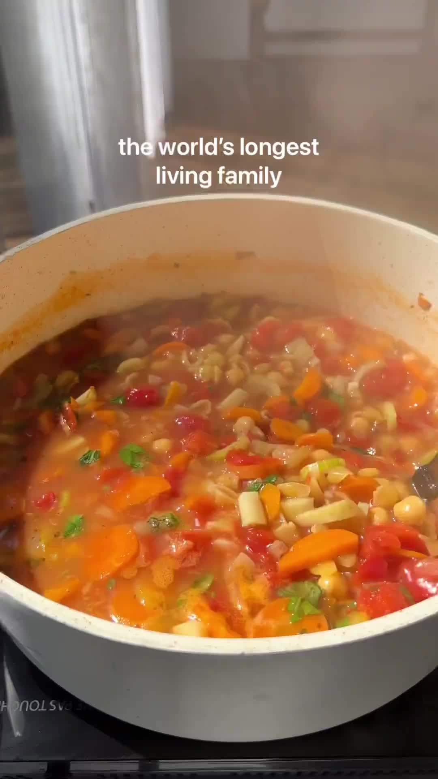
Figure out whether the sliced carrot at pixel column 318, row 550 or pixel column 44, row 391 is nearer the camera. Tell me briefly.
Looks like the sliced carrot at pixel column 318, row 550.

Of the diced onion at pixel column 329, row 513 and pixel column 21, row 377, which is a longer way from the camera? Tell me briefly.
It would be pixel column 21, row 377.

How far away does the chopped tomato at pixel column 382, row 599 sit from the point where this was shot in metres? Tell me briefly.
Maybe 0.417 meters.

